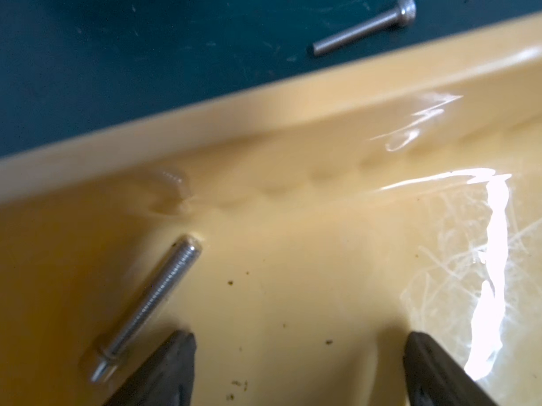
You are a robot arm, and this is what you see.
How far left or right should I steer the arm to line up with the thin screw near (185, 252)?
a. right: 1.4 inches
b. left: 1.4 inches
b. left: 1.4 inches
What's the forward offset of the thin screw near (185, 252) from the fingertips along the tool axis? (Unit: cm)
1.2 centimeters.
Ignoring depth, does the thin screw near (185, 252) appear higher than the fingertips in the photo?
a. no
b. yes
b. yes
